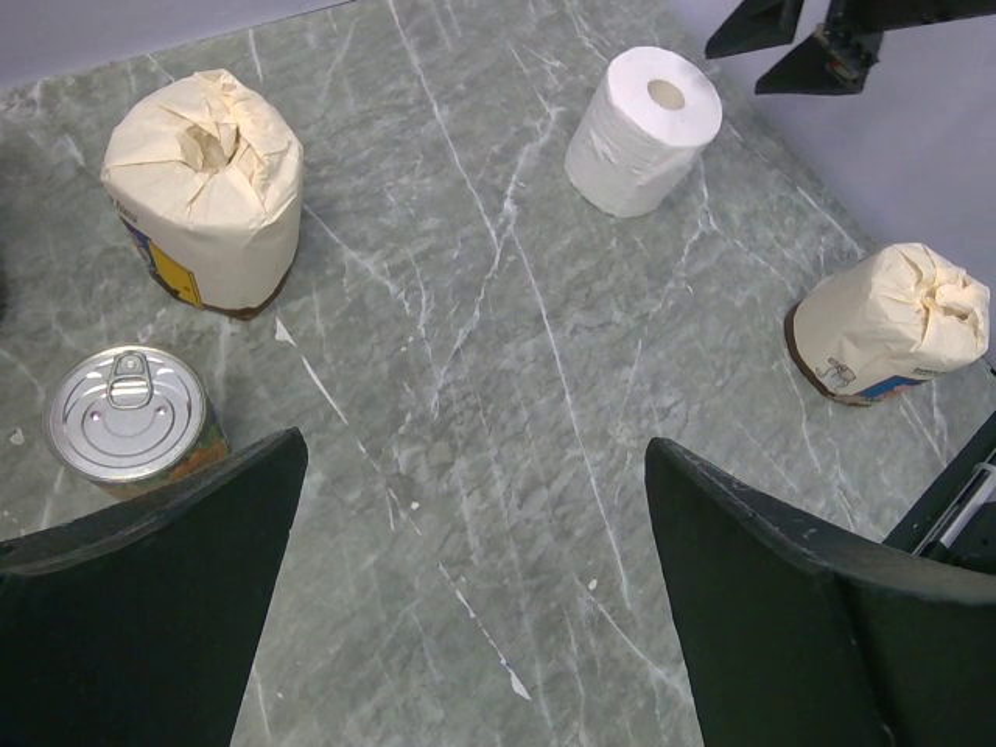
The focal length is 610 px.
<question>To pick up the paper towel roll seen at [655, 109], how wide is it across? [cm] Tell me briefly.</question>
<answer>I'd put it at 10.3 cm.</answer>
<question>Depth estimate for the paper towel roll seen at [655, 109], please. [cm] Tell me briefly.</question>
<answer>Estimated at 50.8 cm.</answer>
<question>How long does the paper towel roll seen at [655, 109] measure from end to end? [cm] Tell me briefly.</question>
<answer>14.6 cm end to end.</answer>
